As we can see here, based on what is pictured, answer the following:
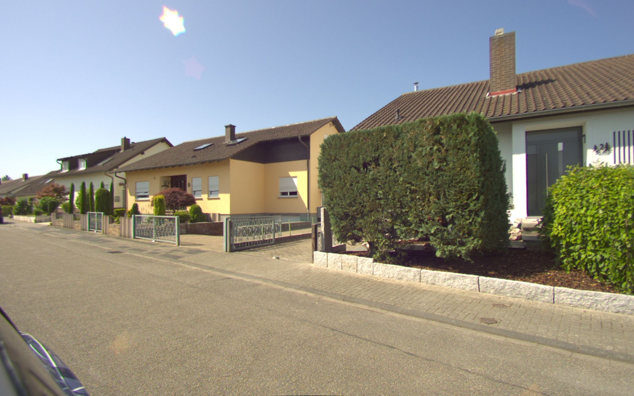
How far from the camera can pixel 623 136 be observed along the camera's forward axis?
8131 mm

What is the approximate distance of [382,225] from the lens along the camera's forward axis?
21.8 feet

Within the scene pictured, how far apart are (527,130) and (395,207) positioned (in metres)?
5.59

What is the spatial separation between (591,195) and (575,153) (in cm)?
522

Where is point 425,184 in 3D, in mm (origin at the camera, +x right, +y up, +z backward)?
(2035, 210, -5925)

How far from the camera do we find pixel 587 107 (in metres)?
8.25

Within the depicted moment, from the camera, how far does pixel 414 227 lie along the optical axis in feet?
20.3

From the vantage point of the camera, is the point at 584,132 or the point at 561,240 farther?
the point at 584,132

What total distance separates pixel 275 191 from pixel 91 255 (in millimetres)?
12281

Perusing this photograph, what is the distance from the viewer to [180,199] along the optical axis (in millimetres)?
18898

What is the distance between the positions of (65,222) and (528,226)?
25.5 m

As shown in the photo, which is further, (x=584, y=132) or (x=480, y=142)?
(x=584, y=132)

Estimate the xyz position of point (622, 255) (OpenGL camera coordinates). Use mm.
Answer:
(4318, -796, -4583)

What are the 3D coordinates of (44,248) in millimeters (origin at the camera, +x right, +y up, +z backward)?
(-9644, -1825, -11854)

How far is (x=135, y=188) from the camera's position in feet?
81.3

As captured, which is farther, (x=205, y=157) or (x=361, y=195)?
(x=205, y=157)

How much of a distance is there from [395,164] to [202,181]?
16.6 m

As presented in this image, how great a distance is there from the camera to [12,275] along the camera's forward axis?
7.10m

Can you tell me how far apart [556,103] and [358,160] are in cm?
599

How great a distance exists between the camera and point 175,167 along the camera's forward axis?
22.2 m

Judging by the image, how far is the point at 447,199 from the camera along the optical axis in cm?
574

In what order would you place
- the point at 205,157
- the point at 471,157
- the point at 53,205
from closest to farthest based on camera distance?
the point at 471,157, the point at 205,157, the point at 53,205

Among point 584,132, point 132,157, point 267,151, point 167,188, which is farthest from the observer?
point 132,157
